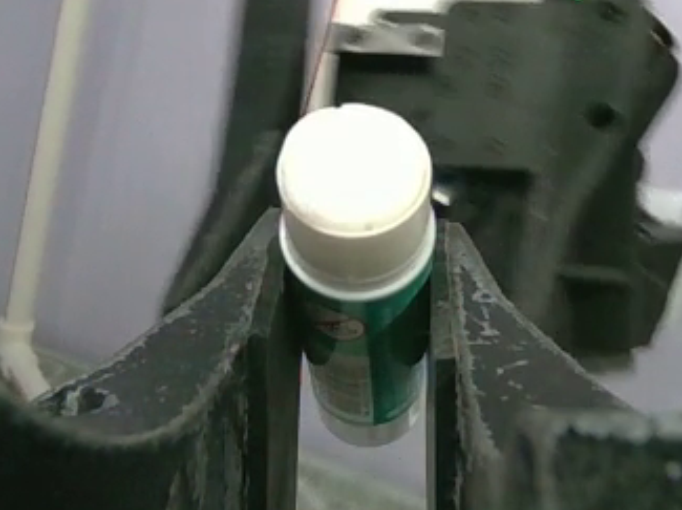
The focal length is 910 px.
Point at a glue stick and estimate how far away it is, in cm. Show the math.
Location: (357, 164)
Endpoints: (287, 277), (430, 272)
Apparent size = √((430 − 287)² + (277 − 272)²) = 143 px
Physical size ≈ 1.7 cm
Depth = focal length × physical size / apparent size = 910 × 1.7 / 143 = 10.8 cm
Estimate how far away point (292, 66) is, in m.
0.256
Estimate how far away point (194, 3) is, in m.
0.885
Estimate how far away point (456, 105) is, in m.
0.260
